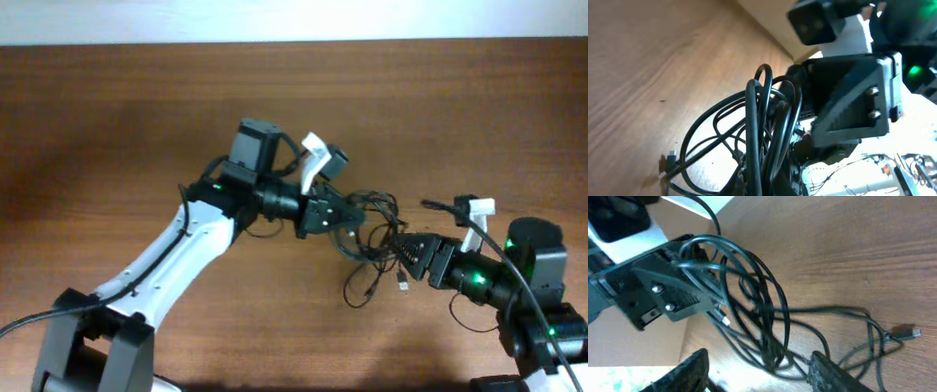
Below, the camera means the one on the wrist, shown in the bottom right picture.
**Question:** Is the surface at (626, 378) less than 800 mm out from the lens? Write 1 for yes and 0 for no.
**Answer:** 0

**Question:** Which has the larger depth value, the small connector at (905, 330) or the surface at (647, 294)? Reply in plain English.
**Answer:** The small connector at (905, 330) is further.

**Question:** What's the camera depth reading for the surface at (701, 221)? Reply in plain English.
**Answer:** The camera is 998 mm from the surface at (701, 221).

